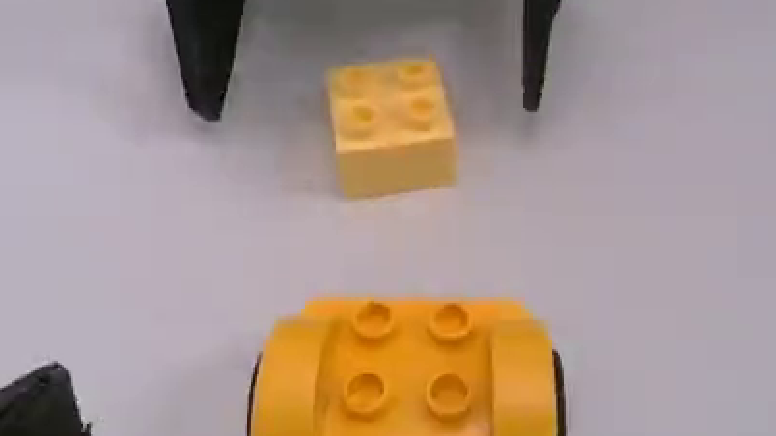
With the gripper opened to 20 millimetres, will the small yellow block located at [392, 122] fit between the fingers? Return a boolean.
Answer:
false
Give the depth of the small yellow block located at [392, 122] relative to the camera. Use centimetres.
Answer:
Estimated at 20.8 centimetres.
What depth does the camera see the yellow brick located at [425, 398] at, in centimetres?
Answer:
The depth is 14.3 centimetres.
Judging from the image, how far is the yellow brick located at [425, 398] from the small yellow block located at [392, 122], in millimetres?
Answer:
I'd say 84 millimetres.
